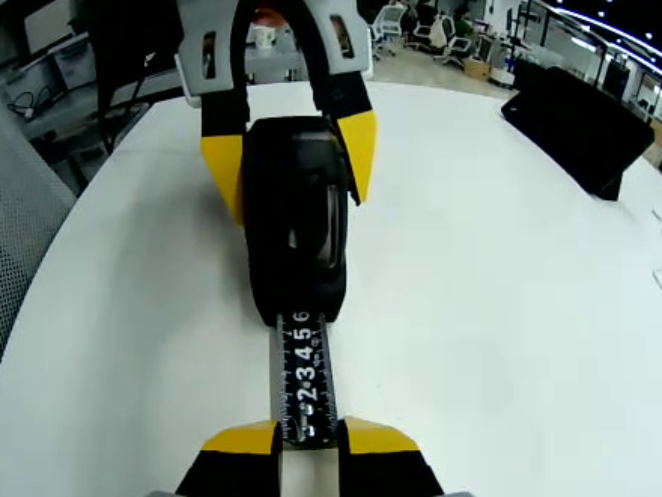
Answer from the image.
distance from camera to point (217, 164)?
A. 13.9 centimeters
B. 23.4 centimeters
A. 13.9 centimeters
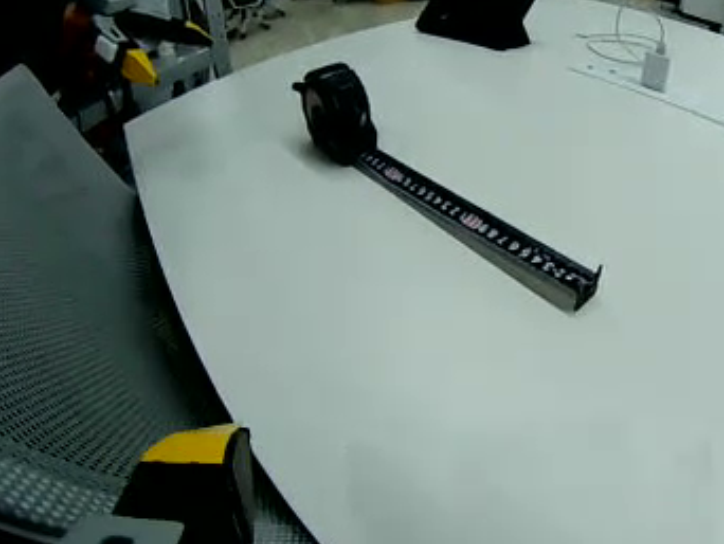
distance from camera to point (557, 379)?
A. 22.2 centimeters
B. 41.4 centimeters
A. 22.2 centimeters
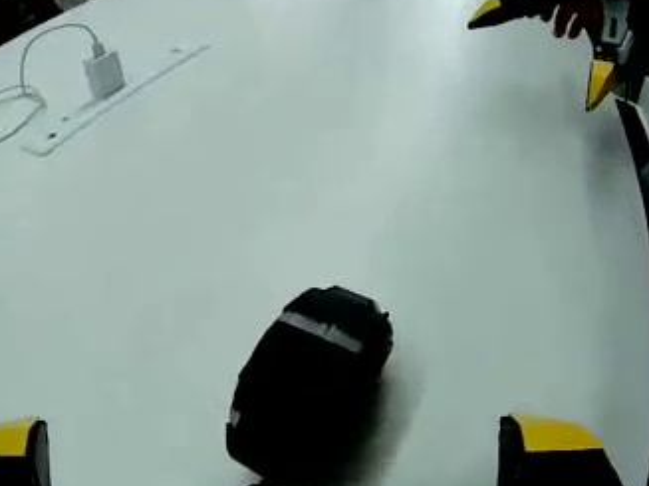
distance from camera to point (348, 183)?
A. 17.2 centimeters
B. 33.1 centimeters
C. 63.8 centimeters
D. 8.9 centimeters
B. 33.1 centimeters
